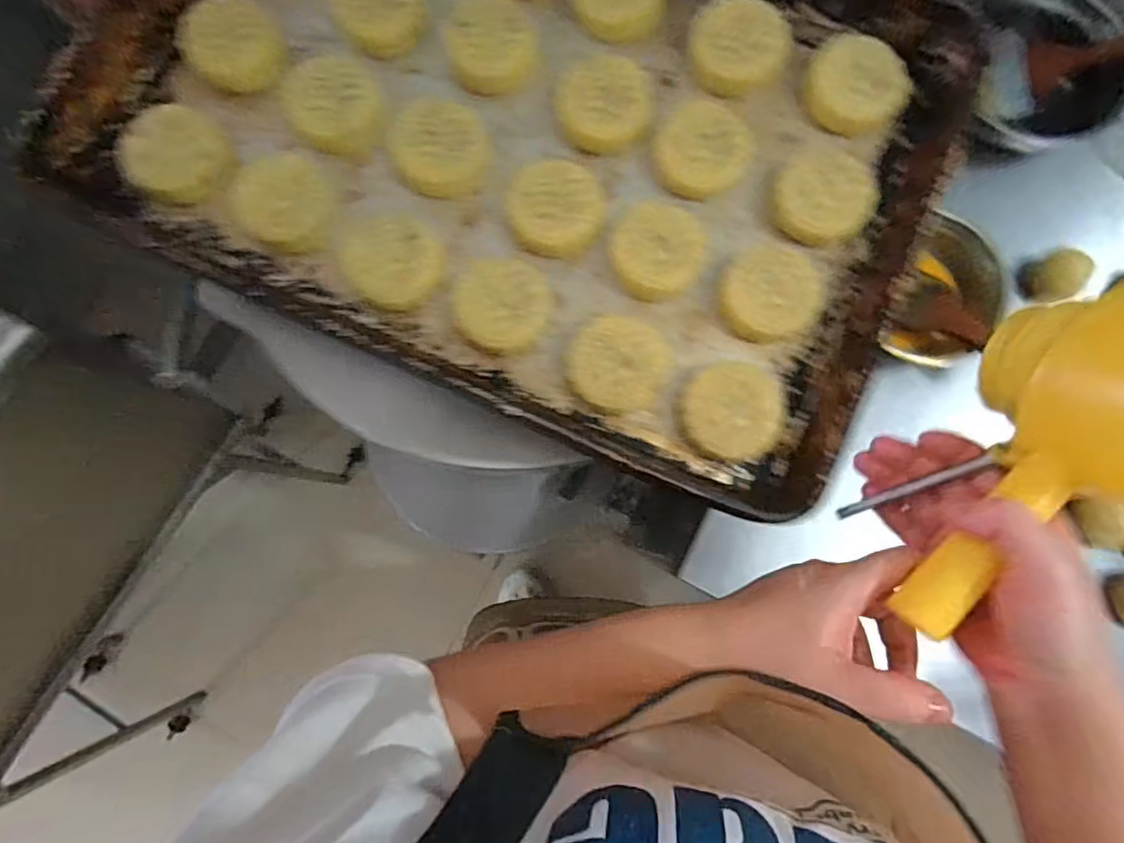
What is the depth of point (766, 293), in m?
0.396
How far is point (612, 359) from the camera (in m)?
0.383
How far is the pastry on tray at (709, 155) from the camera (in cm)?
42.4
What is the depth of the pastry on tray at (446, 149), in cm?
42.9
